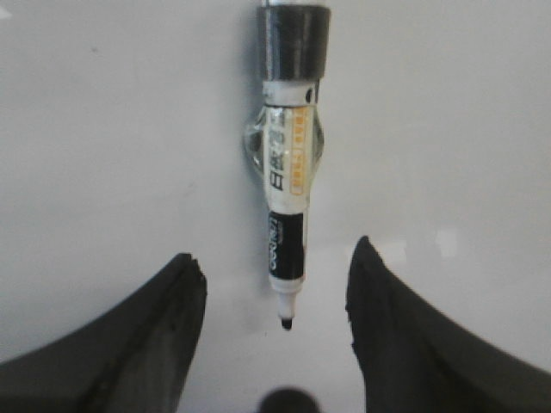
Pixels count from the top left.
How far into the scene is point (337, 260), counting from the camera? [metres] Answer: 0.197 m
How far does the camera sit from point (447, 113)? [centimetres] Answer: 17.0 cm
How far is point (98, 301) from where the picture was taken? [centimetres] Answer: 19.3 cm
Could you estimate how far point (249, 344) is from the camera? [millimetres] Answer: 214 mm
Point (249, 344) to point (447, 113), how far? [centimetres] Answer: 14.4 cm
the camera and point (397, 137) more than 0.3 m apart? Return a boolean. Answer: false
